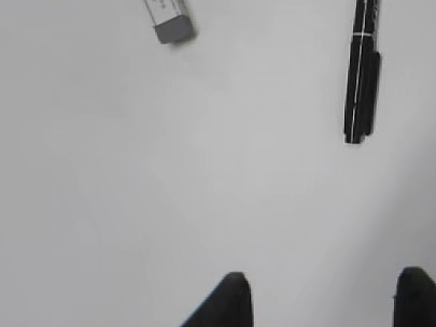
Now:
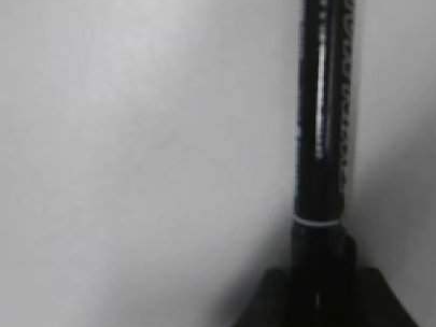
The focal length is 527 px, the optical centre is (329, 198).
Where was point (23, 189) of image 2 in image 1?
[227, 27]
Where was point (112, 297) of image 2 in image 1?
[260, 77]
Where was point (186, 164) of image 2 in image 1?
[292, 9]
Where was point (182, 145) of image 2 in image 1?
[290, 1]
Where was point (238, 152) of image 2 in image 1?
[313, 2]
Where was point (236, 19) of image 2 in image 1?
out of view
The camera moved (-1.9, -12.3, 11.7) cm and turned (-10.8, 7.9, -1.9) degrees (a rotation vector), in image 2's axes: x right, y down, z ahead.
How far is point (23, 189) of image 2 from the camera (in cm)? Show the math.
Same point in image 1: (227, 27)
Lens distortion: small
Without the rotation = (227, 27) rotated by (10.8, -7.9, 1.9) degrees = (144, -106)
Disparity in y = -106 − 189 = -295 px
Pixels from centre = -106 − 198 = -304 px
Depth = (focal length × move down − pixels from centre × move ahead) ÷ disparity = (527 × (-12.3) − (-304) × 11.7) ÷ (-295) = (-6482.1 − (-3556.8)) ÷ (-295) = -2925.3 ÷ (-295) = 9.9 cm
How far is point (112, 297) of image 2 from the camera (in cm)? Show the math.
Same point in image 1: (260, 77)
Lens distortion: small
Without the rotation = (260, 77) rotated by (10.8, -7.9, 1.9) degrees = (183, -43)
Disparity in y = -43 − 297 = -340 px
Pixels from centre = -43 − 198 = -241 px
Depth = (focal length × move down − pixels from centre × move ahead) ÷ disparity = (527 × (-12.3) − (-241) × 11.7) ÷ (-340) = (-6482.1 − (-2819.7)) ÷ (-340) = -3662.4 ÷ (-340) = 10.8 cm
